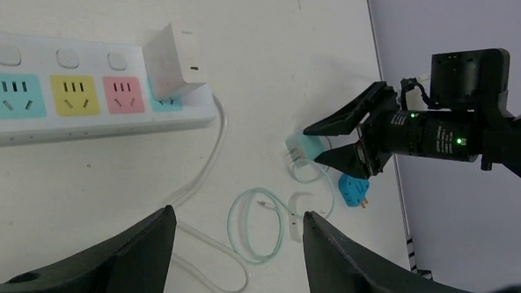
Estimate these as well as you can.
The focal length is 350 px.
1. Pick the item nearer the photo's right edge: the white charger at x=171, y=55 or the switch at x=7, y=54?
the white charger
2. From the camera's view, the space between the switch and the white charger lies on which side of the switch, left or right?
right
